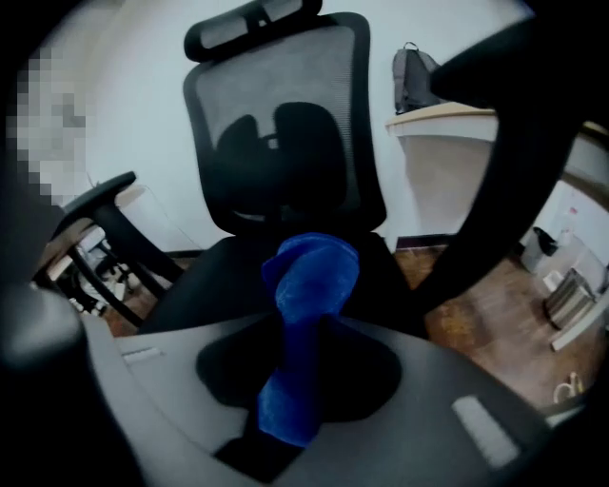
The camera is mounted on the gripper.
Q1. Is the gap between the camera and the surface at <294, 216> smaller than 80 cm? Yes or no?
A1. yes

